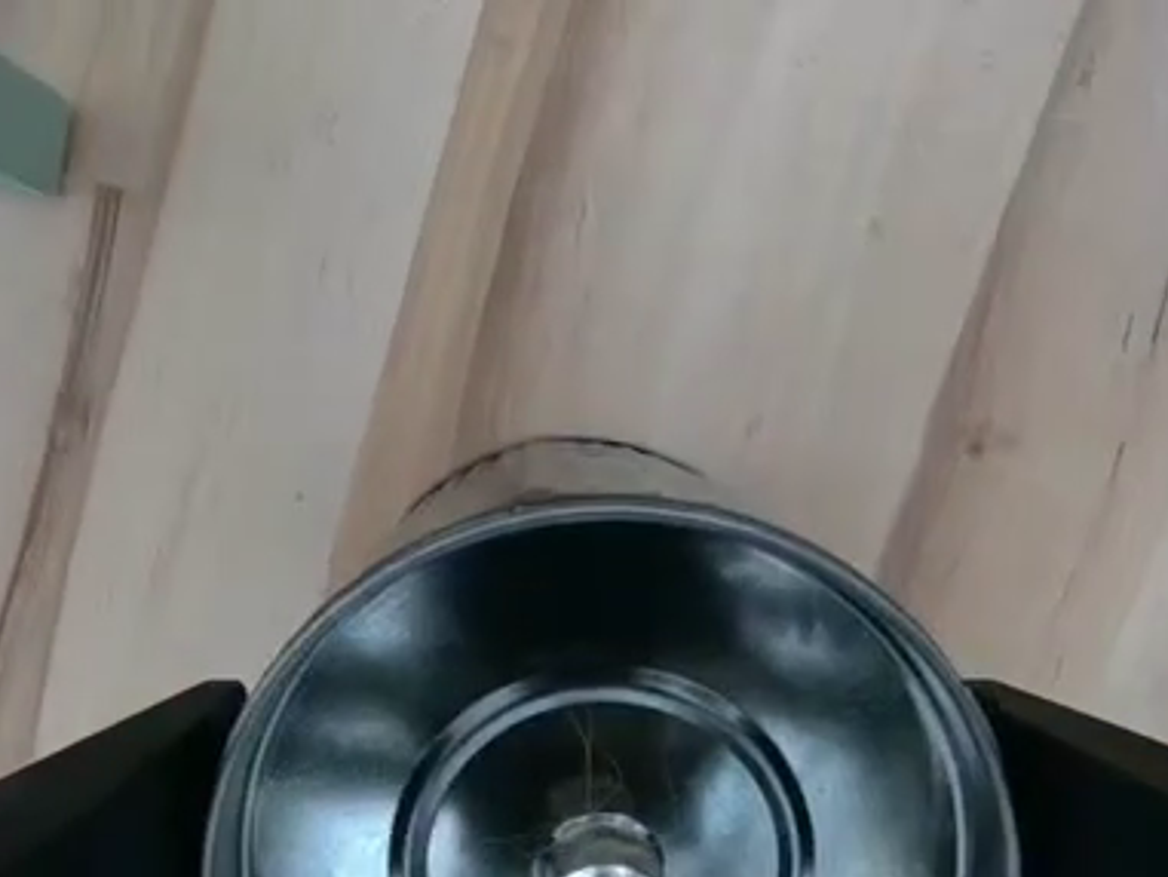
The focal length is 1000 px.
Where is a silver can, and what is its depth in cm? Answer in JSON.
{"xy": [602, 654], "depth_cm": 9.0}
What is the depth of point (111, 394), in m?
0.168
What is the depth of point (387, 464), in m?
0.170
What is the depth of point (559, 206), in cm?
16.3
